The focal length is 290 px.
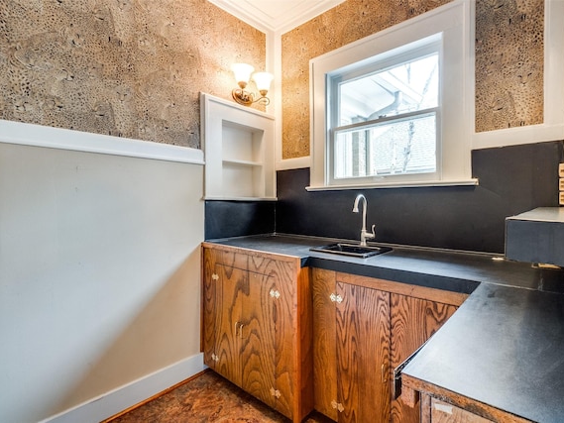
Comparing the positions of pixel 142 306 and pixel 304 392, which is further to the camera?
pixel 142 306

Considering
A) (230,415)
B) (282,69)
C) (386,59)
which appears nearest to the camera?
(230,415)

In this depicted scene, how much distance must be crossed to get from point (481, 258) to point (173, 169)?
199cm

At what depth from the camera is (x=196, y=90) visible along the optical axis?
2.19 metres

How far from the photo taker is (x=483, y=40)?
5.21ft

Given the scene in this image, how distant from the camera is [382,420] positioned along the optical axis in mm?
1338

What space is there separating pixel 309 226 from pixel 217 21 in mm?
1820

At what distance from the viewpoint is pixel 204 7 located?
7.33 feet

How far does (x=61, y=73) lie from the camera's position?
5.20 ft

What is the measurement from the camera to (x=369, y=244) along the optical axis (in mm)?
2028

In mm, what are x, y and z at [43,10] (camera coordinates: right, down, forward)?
(-1235, -1043, 1529)

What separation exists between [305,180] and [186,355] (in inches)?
63.8

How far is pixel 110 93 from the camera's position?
1.76 meters

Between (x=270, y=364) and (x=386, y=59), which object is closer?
(x=270, y=364)

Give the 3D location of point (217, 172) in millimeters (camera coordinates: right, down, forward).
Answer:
(-506, -305, 2286)

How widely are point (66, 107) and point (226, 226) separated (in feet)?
4.10

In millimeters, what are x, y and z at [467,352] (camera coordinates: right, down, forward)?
(419, 318, 632)

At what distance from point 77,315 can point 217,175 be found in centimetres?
125

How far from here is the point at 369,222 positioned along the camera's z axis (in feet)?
6.75

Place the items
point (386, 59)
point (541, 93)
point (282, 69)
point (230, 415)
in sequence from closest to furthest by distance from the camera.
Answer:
point (541, 93), point (230, 415), point (386, 59), point (282, 69)

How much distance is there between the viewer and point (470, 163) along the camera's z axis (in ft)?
5.38

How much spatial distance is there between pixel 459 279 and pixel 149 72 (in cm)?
215

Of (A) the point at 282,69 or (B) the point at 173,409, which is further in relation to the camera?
(A) the point at 282,69
